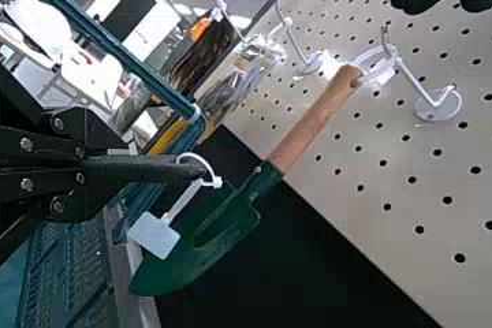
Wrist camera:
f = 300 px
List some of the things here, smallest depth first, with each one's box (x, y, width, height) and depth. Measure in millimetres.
green garden trowel: [130, 66, 232, 231], 201 mm
white pegboard hook: [381, 26, 81, 96], 247 mm
white pegboard hook: [275, 0, 49, 75], 381 mm

